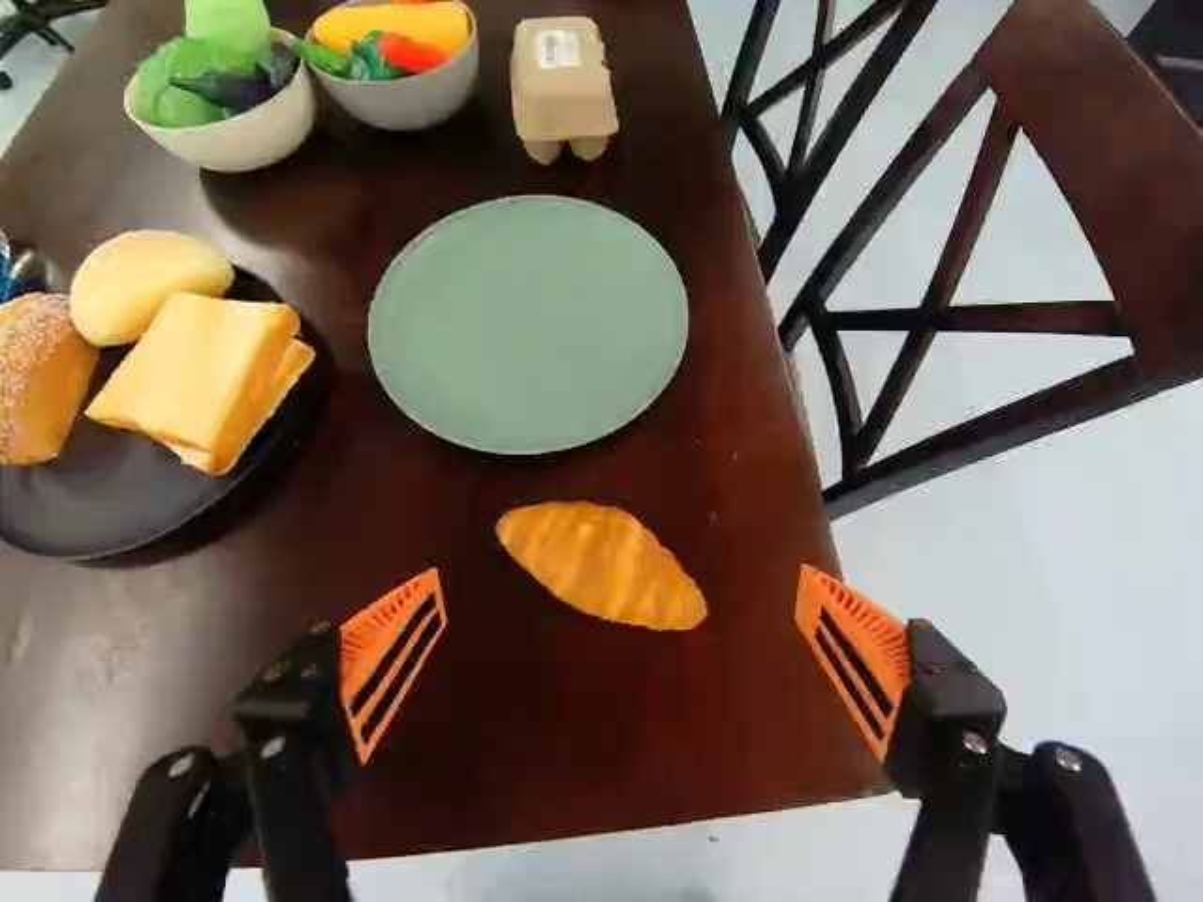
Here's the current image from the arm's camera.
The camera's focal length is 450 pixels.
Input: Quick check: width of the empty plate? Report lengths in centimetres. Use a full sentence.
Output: The empty plate has a width of 25.1 cm.
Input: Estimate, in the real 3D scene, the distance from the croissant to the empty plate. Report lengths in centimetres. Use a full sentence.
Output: The segment joining the croissant and the empty plate has a length of 21.5 cm.
